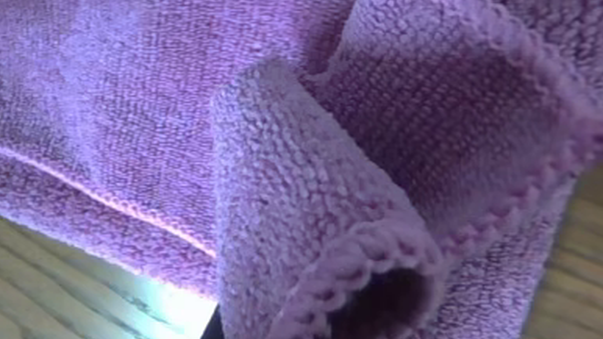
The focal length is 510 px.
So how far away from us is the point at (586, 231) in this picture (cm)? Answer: 12.9
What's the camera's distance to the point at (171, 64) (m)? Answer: 0.133
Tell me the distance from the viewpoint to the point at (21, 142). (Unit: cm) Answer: 14.8
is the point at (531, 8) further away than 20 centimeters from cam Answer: No
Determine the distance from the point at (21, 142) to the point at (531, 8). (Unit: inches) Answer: 5.6
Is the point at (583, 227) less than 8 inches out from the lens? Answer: Yes
